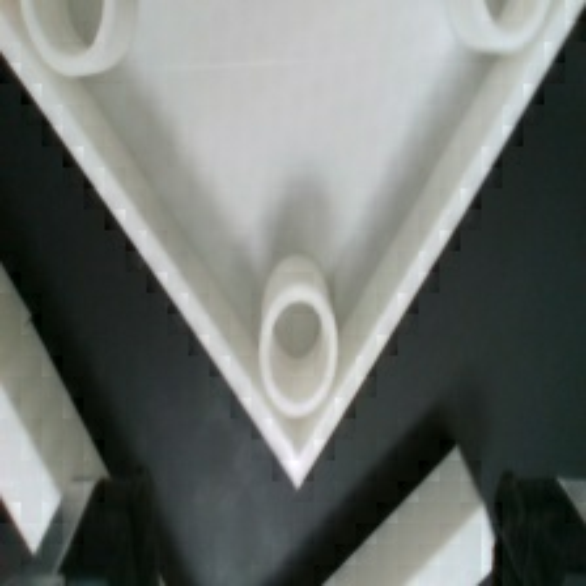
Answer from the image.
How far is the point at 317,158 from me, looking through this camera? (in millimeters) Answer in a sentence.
The point at 317,158 sits 182mm from the camera.
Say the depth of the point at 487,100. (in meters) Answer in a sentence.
The camera is separated from the point at 487,100 by 0.171m.
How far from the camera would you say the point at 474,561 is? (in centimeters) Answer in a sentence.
The range from the camera to the point at 474,561 is 19.4cm.
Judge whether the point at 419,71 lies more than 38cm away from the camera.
No
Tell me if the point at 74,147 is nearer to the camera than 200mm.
Yes
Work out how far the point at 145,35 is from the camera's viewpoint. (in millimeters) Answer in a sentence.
The depth of the point at 145,35 is 170mm.
